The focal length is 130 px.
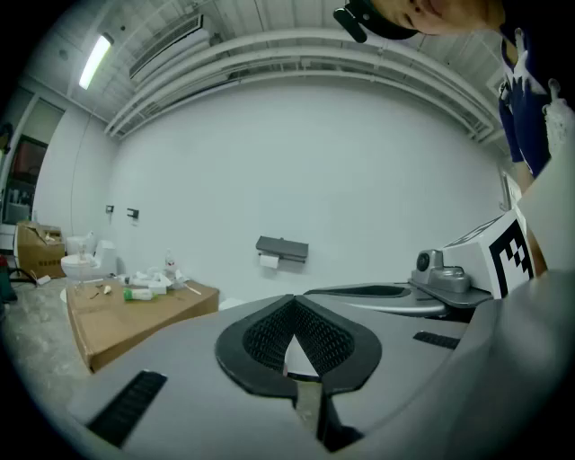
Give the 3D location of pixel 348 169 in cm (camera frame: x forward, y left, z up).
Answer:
(73.4, -34.2, 35.5)

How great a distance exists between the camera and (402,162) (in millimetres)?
689

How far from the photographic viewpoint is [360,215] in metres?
0.737

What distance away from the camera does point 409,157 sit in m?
0.680

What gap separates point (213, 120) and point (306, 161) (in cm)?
87.1

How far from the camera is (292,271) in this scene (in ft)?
2.579

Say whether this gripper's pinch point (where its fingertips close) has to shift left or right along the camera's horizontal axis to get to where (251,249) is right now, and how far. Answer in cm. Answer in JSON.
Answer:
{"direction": "left", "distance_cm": 25.1}

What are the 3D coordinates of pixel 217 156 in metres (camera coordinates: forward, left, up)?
(0.834, 0.518, 0.516)

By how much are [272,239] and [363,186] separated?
62.2 centimetres

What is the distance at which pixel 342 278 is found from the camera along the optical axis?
75.4cm

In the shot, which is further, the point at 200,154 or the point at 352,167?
the point at 200,154

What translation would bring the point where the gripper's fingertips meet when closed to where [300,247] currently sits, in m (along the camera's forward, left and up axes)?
(0.631, -0.047, -0.049)

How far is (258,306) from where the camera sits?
3.36 inches

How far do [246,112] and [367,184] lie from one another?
991 millimetres

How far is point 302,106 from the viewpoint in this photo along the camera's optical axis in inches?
29.30

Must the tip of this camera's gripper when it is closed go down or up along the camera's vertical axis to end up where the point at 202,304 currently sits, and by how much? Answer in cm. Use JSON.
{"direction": "down", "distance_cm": 39.1}

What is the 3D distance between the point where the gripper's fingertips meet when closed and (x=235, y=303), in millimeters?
647

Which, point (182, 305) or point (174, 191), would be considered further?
point (174, 191)

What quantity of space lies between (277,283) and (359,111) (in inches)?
50.26

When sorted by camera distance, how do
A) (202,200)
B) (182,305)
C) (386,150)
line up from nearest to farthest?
(182,305), (386,150), (202,200)

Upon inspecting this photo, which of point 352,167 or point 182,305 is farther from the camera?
point 352,167

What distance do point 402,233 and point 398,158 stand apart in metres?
0.489

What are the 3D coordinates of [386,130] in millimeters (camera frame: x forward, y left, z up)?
(687, -654, 670)

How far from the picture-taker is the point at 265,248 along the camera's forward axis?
0.724 meters

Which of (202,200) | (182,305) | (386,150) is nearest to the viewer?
(182,305)

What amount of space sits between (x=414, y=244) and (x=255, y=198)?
1.065m

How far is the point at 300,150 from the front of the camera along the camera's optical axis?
30.01 inches
